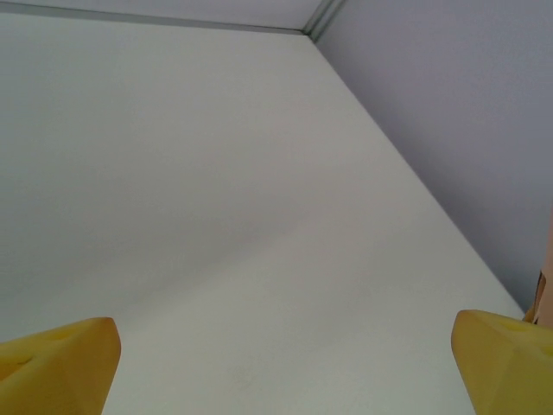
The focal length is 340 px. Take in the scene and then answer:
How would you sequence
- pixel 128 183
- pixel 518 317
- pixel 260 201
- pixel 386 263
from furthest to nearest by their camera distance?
pixel 518 317 > pixel 386 263 > pixel 260 201 > pixel 128 183

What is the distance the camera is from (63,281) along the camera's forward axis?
0.241 metres

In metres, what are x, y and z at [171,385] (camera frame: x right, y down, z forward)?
(-0.074, 0.129, 0.244)

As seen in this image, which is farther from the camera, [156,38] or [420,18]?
[420,18]

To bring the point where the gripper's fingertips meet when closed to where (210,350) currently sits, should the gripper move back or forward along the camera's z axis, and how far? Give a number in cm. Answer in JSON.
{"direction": "forward", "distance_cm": 17.9}

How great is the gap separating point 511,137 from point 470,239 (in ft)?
0.656

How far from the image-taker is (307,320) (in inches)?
13.28

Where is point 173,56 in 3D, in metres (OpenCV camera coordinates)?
(-0.128, -0.192, 0.429)

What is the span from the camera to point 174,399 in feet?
0.791

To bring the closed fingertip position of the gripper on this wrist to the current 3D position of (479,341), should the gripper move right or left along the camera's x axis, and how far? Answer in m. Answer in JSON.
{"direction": "right", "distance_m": 0.048}

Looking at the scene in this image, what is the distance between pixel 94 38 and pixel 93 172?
181mm

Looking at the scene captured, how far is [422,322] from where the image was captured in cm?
43.0

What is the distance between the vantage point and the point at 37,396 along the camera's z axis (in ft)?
0.214

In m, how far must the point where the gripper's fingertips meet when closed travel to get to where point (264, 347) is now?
0.223

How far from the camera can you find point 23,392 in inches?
2.44

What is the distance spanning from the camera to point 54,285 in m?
0.236

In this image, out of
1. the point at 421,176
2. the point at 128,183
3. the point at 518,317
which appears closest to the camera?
the point at 128,183

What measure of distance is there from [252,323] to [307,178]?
0.704ft

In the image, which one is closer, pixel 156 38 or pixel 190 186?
pixel 190 186

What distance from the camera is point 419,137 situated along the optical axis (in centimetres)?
65.2

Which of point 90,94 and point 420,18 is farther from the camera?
point 420,18

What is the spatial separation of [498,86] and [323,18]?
35.0cm

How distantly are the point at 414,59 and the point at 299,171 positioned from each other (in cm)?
35.9

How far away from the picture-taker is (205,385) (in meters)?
0.257

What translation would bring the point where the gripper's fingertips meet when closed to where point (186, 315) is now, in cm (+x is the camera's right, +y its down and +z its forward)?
(-7.3, 5.3, 18.2)

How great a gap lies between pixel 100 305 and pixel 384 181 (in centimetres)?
45.3

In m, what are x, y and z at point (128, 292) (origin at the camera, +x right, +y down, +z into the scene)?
(-0.112, 0.066, 0.260)
